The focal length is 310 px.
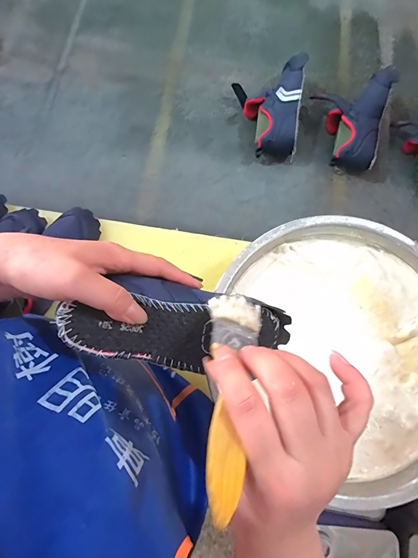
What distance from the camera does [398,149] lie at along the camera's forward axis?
2.024ft

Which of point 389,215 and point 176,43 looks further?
point 176,43

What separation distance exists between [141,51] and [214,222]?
41.3 centimetres

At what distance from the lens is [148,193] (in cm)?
56.5

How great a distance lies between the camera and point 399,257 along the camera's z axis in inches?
16.64

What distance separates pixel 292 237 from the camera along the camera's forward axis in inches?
16.95

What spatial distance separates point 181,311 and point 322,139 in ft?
1.732

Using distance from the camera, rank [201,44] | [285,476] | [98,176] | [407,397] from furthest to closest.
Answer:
1. [201,44]
2. [98,176]
3. [407,397]
4. [285,476]

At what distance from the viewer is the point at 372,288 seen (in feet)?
1.401

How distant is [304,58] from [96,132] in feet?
1.350

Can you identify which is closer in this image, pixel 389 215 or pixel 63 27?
pixel 389 215

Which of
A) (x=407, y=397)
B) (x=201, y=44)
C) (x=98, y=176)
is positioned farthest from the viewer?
(x=201, y=44)

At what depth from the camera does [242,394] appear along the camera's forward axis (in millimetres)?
166

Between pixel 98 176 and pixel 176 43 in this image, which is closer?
pixel 98 176

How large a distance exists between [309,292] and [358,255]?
89 mm

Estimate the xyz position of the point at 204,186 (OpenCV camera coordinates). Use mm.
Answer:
(-9, -174, 578)

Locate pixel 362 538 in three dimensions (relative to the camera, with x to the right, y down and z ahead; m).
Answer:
(0.406, 0.686, 0.816)

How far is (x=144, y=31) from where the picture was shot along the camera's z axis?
2.156ft

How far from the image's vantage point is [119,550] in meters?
0.164

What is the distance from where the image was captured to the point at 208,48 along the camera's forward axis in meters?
0.649

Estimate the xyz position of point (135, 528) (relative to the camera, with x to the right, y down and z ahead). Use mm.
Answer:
(-43, 146, 181)

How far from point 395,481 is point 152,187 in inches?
22.00

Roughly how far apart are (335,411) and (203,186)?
0.478 meters
